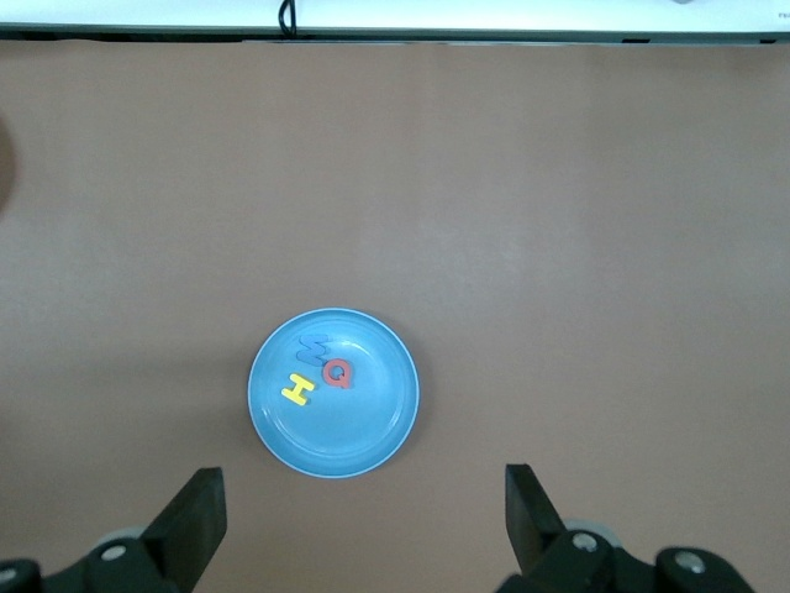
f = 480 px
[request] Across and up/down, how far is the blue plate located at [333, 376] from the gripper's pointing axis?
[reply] Left: 61 millimetres, down: 79 millimetres
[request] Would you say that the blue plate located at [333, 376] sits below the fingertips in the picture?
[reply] No
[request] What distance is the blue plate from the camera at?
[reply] Roughly 567 millimetres
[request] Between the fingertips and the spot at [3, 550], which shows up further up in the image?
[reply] The fingertips
